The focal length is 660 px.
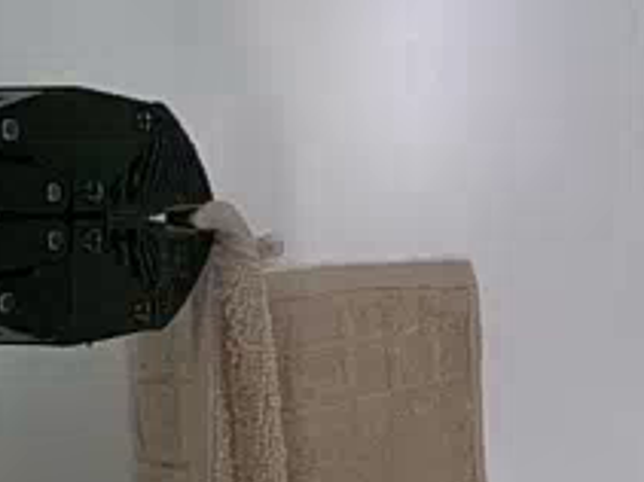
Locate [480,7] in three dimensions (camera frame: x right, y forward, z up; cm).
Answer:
(10.2, 41.0, 15.1)

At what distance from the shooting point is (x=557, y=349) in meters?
0.426

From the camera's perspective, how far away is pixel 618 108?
0.472m

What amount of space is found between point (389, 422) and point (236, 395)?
109 millimetres

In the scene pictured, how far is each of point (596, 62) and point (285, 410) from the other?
33.7 cm

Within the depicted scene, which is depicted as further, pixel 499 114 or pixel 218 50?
pixel 499 114

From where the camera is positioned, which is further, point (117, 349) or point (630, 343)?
point (630, 343)

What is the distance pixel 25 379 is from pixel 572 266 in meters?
0.328

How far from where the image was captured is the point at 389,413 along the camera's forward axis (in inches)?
13.90

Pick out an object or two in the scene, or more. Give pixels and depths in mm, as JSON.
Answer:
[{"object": "towel", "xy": [379, 413], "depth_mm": 350}]

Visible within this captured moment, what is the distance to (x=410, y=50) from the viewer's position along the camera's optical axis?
38.1 cm

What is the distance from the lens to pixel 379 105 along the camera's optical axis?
1.210 feet

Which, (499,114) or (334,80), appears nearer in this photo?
(334,80)

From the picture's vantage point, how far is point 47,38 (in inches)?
11.42

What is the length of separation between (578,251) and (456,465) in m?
0.172

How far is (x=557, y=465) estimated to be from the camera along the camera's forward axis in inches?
16.50

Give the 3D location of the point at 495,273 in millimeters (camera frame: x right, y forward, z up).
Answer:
(109, 402, -20)

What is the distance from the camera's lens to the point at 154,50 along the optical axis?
0.310m
